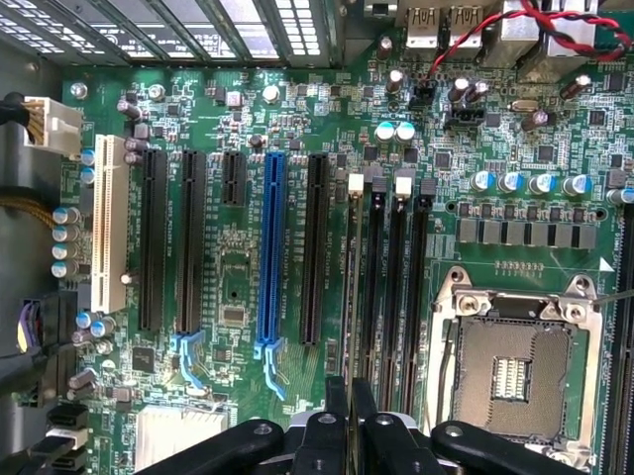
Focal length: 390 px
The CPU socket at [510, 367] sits 7 inches from the camera.
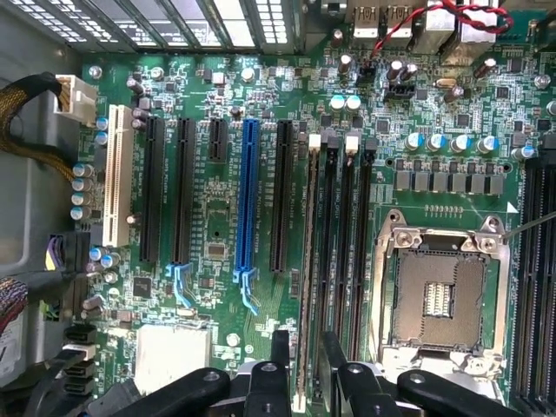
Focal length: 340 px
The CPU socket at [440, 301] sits 8 inches from the camera.
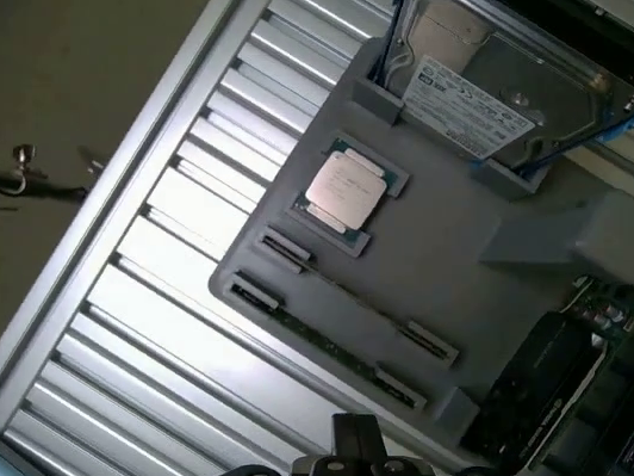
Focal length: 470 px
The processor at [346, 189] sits 12 inches from the camera.
